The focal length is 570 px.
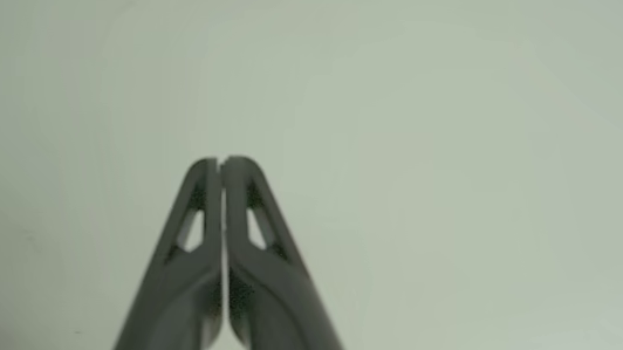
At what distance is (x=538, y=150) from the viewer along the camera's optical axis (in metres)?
0.81

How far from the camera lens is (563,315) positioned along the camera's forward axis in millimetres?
978

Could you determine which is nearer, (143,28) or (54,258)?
(143,28)

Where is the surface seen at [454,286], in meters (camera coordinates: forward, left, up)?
(0.922, -0.210, -0.165)

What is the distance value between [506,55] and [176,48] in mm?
399

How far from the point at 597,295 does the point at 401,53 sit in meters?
0.52

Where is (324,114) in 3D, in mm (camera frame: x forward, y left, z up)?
(741, -16, 78)

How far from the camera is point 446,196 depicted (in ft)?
2.73

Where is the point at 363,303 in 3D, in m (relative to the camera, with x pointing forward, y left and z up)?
(0.921, -0.076, -0.196)

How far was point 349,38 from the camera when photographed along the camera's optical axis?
0.69m

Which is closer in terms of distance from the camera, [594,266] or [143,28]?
[143,28]

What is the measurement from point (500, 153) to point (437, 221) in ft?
0.42

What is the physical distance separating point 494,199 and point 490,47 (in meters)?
0.23

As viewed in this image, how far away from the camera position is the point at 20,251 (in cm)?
79.9

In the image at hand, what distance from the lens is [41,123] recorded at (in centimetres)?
69.6

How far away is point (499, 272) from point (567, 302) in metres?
0.13

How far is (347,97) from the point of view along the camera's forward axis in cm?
73.2

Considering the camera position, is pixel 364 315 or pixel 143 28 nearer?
pixel 143 28

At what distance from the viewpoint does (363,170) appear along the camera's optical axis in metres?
0.79

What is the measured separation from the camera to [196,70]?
68.5cm

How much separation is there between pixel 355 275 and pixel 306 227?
4.68 inches
